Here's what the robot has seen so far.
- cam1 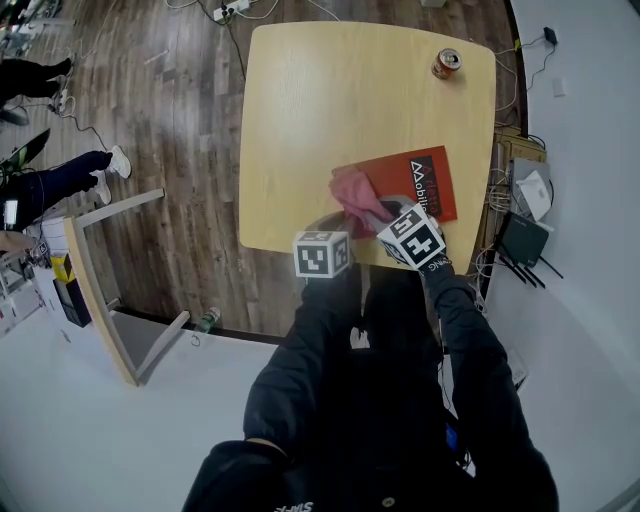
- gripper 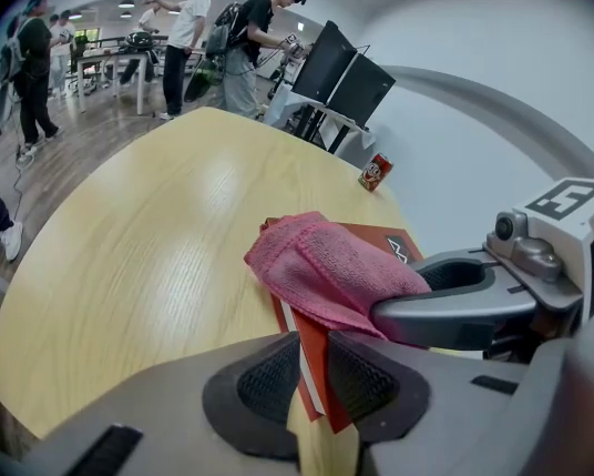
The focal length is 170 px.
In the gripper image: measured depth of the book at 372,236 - 8 inches
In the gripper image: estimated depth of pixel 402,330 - 3 inches
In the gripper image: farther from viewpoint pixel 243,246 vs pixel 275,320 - pixel 243,246
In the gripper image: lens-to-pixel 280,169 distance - 11 inches
